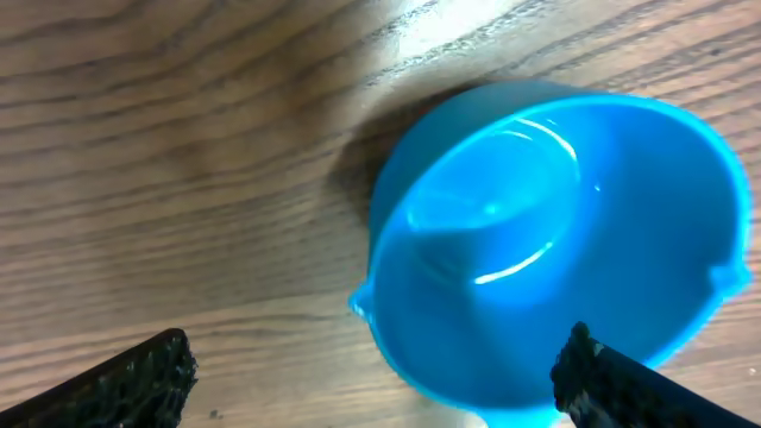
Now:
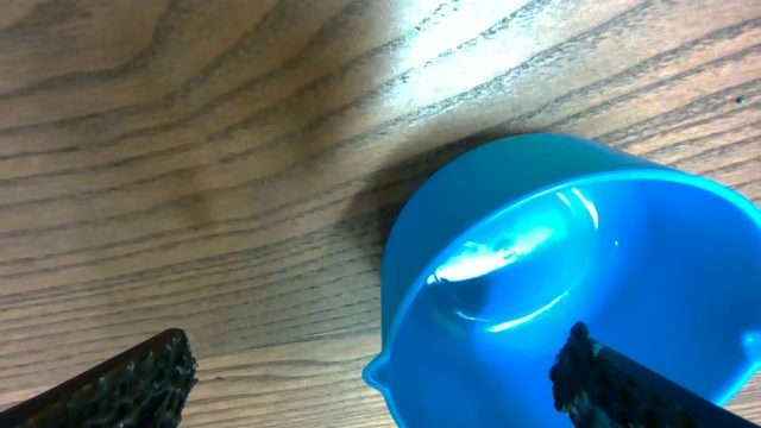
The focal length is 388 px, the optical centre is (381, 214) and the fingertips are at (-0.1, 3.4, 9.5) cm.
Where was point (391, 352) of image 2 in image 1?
[375, 281]
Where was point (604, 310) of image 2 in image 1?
[584, 257]
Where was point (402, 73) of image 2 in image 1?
[389, 22]
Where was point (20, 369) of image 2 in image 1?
[24, 321]
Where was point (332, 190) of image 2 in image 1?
[321, 142]
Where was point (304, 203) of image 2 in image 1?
[295, 155]
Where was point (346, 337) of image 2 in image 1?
[337, 291]
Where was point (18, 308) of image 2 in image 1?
[19, 260]
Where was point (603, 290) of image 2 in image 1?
[584, 238]
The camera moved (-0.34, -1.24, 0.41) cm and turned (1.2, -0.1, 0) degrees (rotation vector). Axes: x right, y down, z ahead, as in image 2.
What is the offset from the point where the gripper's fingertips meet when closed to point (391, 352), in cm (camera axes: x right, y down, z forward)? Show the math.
In image 1: (375, 281)
Lens distortion: small
Corrected for the turn = (375, 281) rotated by (-1.2, 0.1, 0) degrees = (376, 289)
Parallax in y = 289 - 352 = -63 px
Pixels from centre = 289 - 214 = 75 px
Depth = (focal length * move down - pixels from centre * move ahead) / parallax = (388 * (-1.24) - 75 * 0.41) / (-63) = (-481.12 - 30.75) / (-63) = -511.87 / (-63) = 8.1 cm
Right of the camera = (x - centre x) * depth / focal length = (391 - 381) * 8.1 / 388 = 0.2 cm
Down from the camera = (y - centre y) * depth / focal length = (352 - 214) * 8.1 / 388 = 2.9 cm
From the fingertips = (right, down, depth) - fingertips = (0.2, 2.9, 8.1) - (-0.1, 3.4, 9.5) = (0.3, -0.5, -1.4) cm
Between the fingers? maybe
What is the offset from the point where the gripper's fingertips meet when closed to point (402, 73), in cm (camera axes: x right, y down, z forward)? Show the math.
In image 1: (389, 22)
Lens distortion: small
Corrected for the turn = (389, 22) rotated by (-1.2, 0.1, 0) degrees = (390, 32)
Parallax in y = 32 - 73 = -41 px
Pixels from centre = 32 - 214 = -182 px
Depth = (focal length * move down - pixels from centre * move ahead) / parallax = (388 * (-1.24) - (-182) * 0.41) / (-41) = (-481.12 - (-74.62)) / (-41) = -406.5 / (-41) = 9.9 cm
Right of the camera = (x - centre x) * depth / focal length = (402 - 381) * 9.9 / 388 = 0.5 cm
Down from the camera = (y - centre y) * depth / focal length = (73 - 214) * 9.9 / 388 = -3.6 cm
From the fingertips = (right, down, depth) - fingertips = (0.5, -3.6, 9.9) - (-0.1, 3.4, 9.5) = (0.6, -7.0, 0.4) cm
Between the fingers? no
